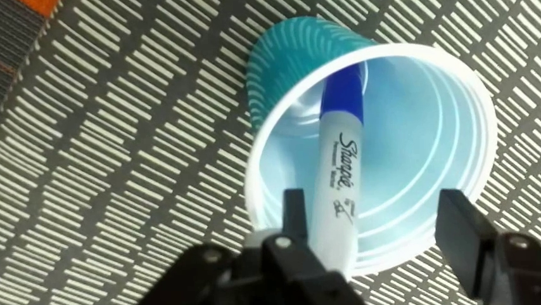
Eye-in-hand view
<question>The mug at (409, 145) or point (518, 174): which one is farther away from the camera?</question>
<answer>point (518, 174)</answer>
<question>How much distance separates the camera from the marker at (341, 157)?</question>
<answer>8in</answer>
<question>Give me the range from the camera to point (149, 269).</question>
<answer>12in</answer>
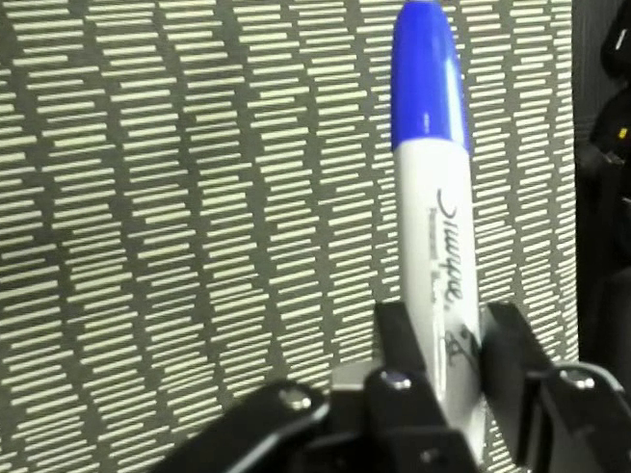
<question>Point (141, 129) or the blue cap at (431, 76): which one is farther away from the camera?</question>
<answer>point (141, 129)</answer>
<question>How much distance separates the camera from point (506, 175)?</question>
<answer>18in</answer>
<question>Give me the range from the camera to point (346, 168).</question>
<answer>15in</answer>
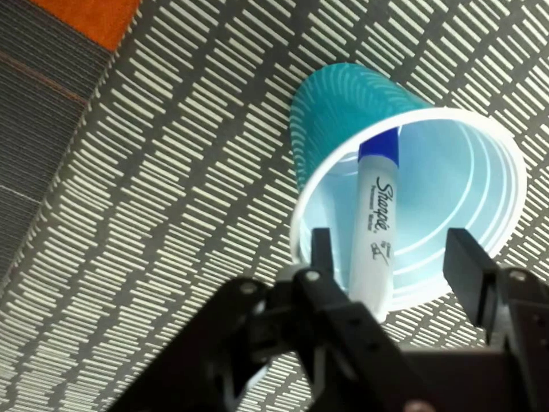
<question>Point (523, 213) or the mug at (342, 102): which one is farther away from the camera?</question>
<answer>point (523, 213)</answer>
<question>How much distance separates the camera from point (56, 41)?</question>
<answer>28in</answer>
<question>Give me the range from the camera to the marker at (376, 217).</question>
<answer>7in</answer>
